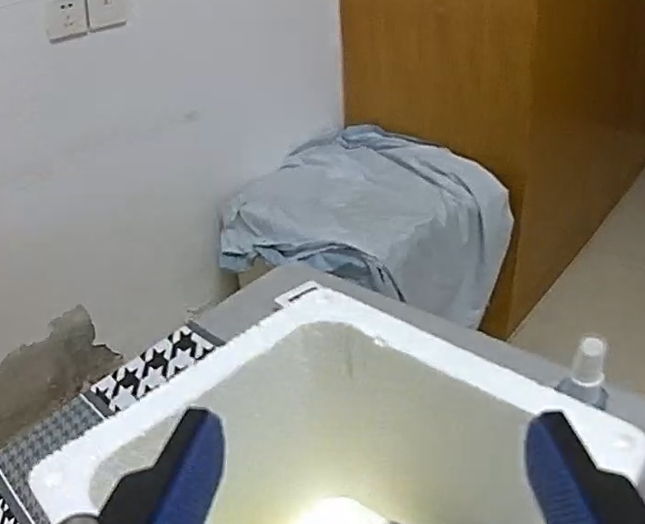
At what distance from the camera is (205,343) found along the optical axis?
51.5 centimetres

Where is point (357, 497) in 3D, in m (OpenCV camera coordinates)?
(0.019, 0.142, 0.315)

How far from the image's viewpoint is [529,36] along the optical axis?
1.15 meters

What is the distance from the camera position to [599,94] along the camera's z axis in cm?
164.9

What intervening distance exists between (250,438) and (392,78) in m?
1.37

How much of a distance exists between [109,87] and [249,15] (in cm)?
40.5

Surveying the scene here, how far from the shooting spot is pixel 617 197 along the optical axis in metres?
2.29

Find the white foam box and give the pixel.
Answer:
[591,446]

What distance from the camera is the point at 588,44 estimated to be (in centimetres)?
143.3

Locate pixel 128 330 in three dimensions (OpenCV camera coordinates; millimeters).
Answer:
(-475, 163, 1295)

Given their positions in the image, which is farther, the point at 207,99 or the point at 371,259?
the point at 207,99

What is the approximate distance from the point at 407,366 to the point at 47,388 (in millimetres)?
1162

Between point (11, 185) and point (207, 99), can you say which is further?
point (207, 99)

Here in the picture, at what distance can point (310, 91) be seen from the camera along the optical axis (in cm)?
151.0

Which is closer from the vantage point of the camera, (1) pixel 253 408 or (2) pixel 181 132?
(1) pixel 253 408

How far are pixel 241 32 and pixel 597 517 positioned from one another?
1.35 m

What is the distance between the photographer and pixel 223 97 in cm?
129.5

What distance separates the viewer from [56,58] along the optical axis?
95.4 centimetres
